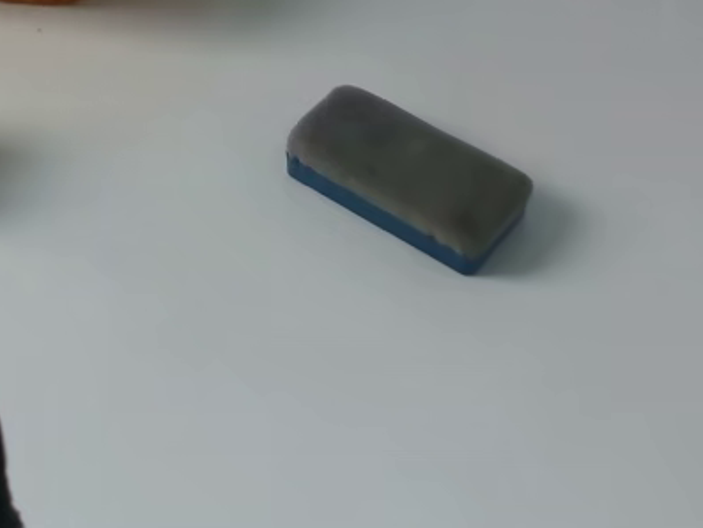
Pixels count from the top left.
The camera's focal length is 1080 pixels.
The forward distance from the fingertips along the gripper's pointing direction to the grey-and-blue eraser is 13.5 inches.
